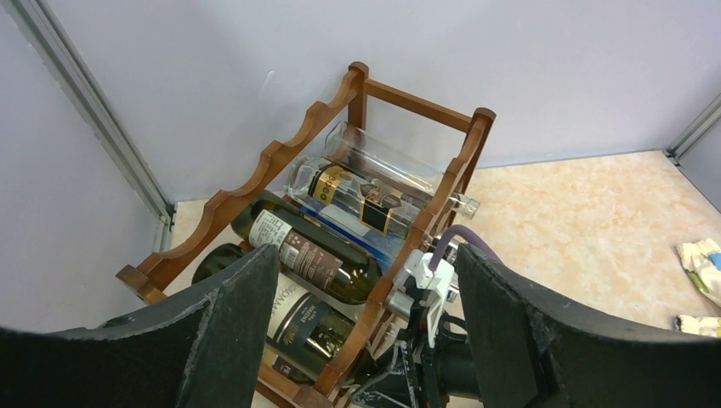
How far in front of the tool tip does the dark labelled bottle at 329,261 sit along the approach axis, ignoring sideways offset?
15.4 cm more.
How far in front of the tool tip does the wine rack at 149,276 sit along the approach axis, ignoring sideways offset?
8.7 cm more.
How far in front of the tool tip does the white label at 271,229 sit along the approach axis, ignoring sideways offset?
19.1 cm more.
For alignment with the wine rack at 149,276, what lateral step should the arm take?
For the wine rack at 149,276: 20.4 cm to the left.
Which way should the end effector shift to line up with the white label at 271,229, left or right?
Hmm, left.
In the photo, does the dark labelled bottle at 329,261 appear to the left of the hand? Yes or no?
Yes
